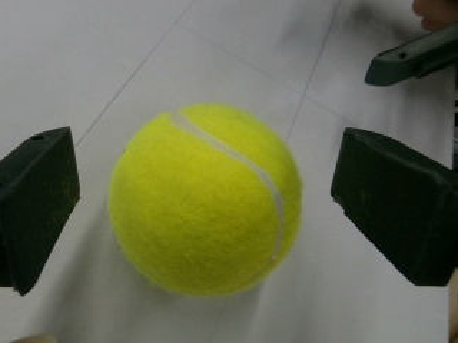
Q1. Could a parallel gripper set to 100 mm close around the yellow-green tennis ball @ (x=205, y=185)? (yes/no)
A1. yes

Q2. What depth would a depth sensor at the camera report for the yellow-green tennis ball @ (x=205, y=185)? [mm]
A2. 82

